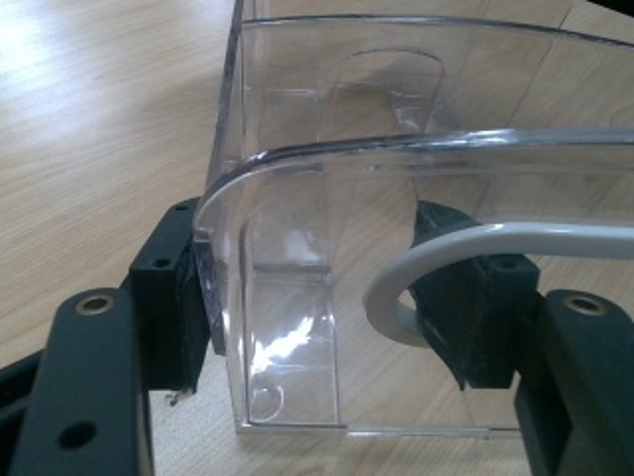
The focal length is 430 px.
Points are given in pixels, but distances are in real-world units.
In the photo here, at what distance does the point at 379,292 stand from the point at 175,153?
0.21 metres

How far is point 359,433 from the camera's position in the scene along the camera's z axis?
0.572 feet

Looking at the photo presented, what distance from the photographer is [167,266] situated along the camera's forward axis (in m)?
0.08

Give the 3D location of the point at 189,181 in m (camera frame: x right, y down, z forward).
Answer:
(-0.075, -0.033, 0.249)

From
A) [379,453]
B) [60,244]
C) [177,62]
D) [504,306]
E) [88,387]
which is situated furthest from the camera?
[177,62]

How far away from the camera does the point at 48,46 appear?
1.056ft

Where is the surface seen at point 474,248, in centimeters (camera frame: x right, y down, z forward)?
(3.0, 0.2, 8.5)

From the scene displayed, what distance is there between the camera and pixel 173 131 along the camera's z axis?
274 mm

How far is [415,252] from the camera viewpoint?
89mm

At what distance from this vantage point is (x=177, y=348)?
80 millimetres

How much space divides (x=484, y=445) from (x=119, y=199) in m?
0.21

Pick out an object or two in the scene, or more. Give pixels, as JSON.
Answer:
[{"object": "white cable", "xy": [502, 238]}, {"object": "clear organizer wall", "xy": [282, 298]}]

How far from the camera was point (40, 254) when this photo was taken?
0.21 metres

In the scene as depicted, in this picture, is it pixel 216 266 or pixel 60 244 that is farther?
pixel 60 244

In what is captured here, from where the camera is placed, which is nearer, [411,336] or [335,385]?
[411,336]

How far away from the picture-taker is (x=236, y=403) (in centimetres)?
17.2
